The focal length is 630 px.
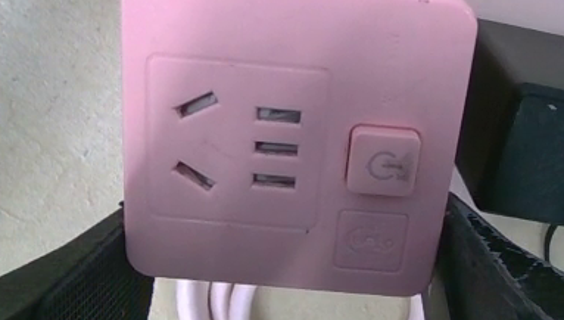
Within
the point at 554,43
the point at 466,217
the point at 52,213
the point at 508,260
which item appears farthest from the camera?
the point at 52,213

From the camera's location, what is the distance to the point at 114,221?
0.12 metres

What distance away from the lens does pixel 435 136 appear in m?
0.11

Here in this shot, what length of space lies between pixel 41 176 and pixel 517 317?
174mm

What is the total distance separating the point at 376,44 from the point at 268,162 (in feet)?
0.09

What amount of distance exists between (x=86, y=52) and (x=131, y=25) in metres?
0.10

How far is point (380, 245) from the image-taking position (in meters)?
0.12

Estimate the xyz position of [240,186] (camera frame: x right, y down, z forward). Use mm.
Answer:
(-7, 4, 112)

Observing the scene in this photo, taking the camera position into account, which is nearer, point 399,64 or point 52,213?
point 399,64

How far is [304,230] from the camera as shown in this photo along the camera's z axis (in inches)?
4.55

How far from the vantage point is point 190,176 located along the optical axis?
11.2 centimetres

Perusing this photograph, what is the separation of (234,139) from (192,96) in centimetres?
1.0

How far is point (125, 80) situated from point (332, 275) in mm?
51

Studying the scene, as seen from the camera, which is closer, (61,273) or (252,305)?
(61,273)

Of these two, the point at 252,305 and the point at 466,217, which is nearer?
the point at 466,217

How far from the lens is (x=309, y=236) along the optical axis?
116 mm

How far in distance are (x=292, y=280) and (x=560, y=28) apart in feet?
0.32

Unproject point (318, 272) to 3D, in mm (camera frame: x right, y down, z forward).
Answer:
(7, 20, 119)

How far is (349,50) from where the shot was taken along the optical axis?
10.0 centimetres

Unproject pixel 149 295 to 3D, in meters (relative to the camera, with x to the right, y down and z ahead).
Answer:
(-0.028, 0.028, 0.140)

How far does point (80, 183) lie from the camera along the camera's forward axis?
21.6 centimetres

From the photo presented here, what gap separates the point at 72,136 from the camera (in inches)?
8.23

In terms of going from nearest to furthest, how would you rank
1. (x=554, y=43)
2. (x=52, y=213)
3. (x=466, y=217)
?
(x=466, y=217)
(x=554, y=43)
(x=52, y=213)
